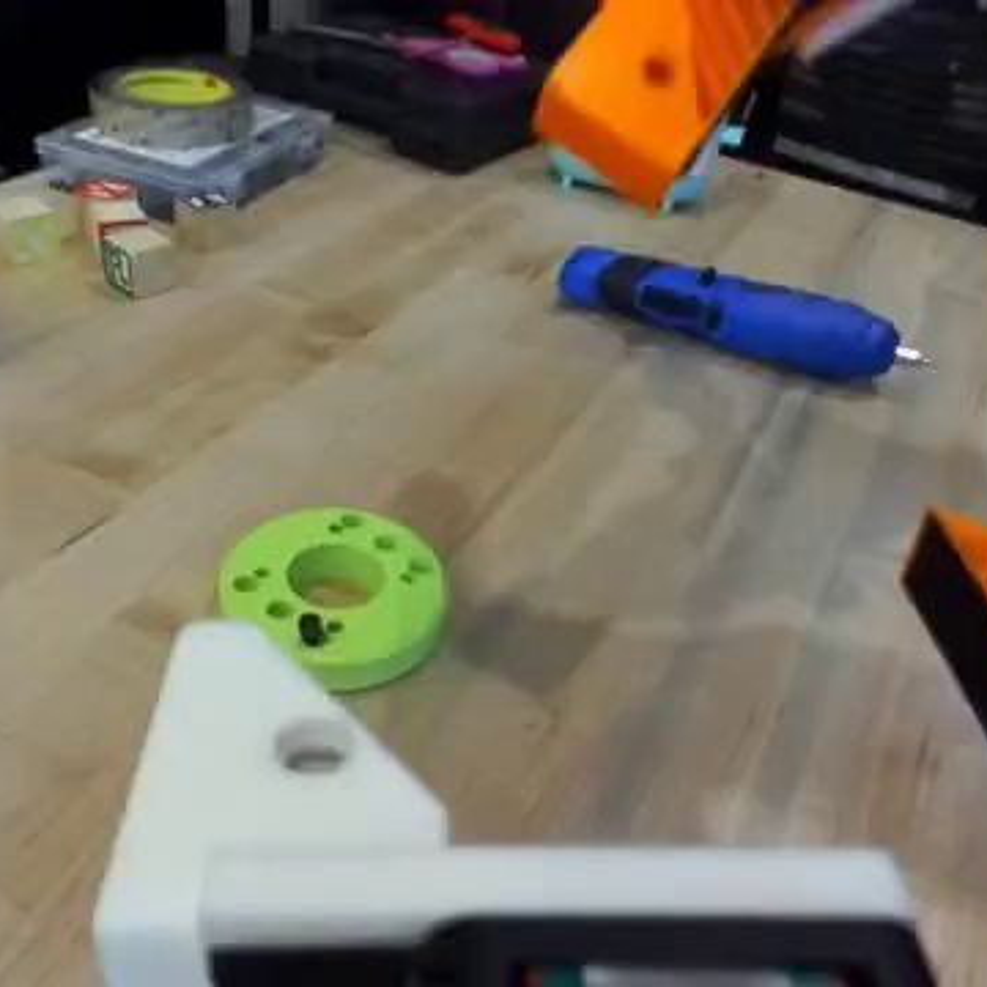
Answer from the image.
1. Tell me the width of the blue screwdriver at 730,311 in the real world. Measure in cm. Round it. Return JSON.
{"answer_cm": 4}
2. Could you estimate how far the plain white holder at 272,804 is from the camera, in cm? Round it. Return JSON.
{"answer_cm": 10}
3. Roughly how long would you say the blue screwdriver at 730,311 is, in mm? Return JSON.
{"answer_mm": 228}
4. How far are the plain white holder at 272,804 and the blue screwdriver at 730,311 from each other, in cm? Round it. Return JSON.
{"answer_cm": 54}
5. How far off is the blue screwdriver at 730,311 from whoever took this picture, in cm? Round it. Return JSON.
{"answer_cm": 59}
